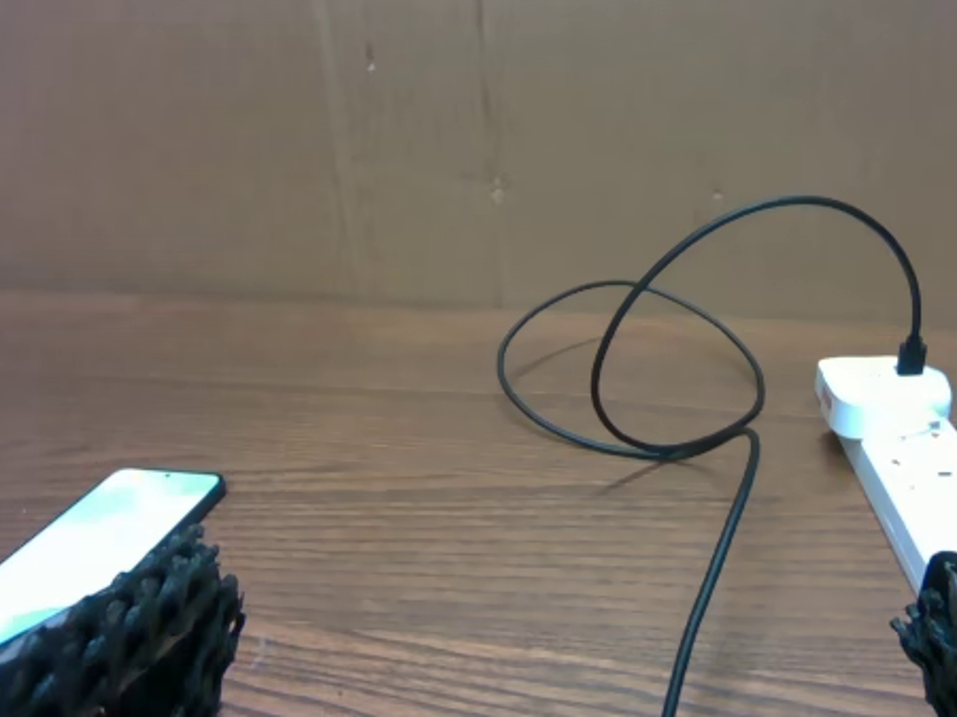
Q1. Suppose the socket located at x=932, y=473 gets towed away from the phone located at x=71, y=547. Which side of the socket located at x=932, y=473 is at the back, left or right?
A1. left

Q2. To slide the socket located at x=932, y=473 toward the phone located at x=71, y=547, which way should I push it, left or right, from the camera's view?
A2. left

